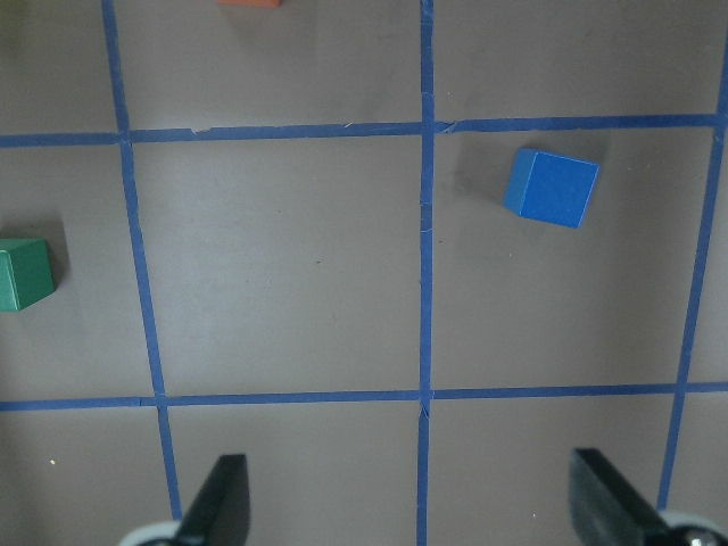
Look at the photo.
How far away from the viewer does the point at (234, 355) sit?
about 48.1 cm
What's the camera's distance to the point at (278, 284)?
about 46.3 cm
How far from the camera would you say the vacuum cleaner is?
This photo doesn't show any vacuum cleaner.
